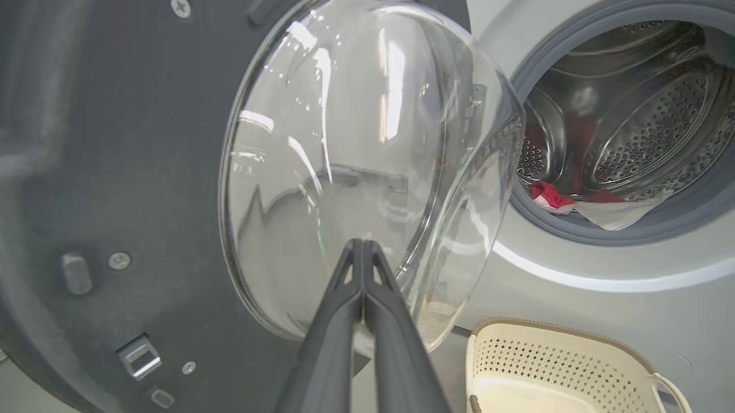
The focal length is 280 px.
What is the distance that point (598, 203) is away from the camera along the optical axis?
0.454 m

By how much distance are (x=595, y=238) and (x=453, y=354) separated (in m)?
0.341

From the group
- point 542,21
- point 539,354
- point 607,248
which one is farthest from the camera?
point 539,354

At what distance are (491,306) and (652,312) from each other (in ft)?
0.798

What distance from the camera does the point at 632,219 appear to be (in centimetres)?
40.6

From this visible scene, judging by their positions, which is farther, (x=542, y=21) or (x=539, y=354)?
(x=539, y=354)

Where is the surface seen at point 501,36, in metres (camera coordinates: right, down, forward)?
(0.177, -0.245, 0.364)

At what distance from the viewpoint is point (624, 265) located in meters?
0.418

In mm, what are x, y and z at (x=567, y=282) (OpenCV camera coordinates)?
(332, 103, 460)

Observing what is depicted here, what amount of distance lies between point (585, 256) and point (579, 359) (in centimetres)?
19.2

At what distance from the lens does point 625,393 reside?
442 millimetres

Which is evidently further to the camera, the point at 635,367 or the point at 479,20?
the point at 635,367

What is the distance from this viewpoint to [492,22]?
35.7 centimetres

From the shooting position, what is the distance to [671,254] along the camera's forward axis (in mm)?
383

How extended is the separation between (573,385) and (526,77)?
0.538 m

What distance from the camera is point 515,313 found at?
53.7cm

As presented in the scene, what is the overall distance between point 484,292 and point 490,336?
0.291ft

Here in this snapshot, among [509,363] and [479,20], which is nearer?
[479,20]

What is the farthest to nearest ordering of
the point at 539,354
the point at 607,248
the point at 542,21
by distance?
the point at 539,354 → the point at 607,248 → the point at 542,21

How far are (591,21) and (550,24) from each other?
44 mm

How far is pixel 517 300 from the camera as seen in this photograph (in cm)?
52.2

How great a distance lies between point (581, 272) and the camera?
45.3cm

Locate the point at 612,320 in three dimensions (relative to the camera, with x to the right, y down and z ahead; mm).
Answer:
(410, 167, 457)
